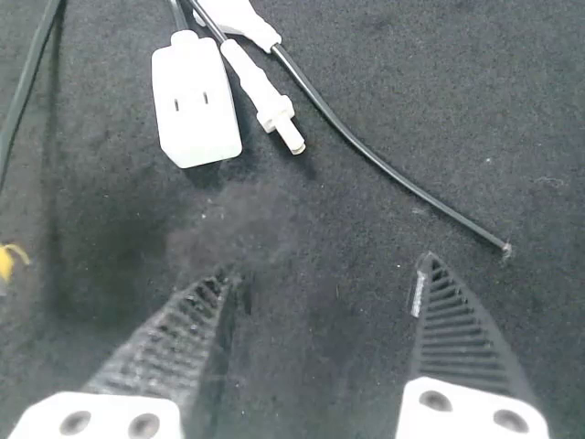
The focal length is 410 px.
the point at <121, 369>/the point at <173, 204> farther from lens:
the point at <173, 204>
dist the loose white plug at <266, 104> to the point at <374, 338>:
101 millimetres
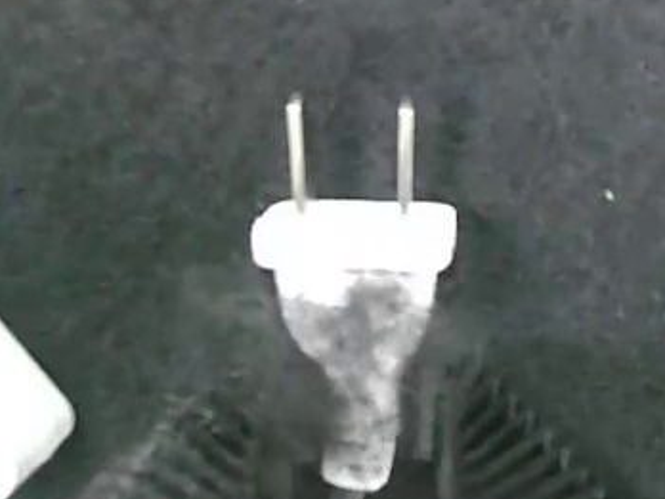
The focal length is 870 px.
dist the grey-white two-prong plug at <358, 280> to the point at <623, 421>:
45 millimetres
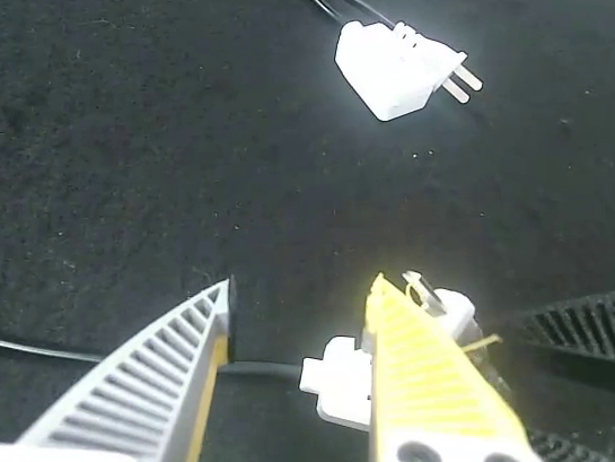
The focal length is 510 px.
dist the point at <279, 157> to the plug at <339, 377>:
104 millimetres
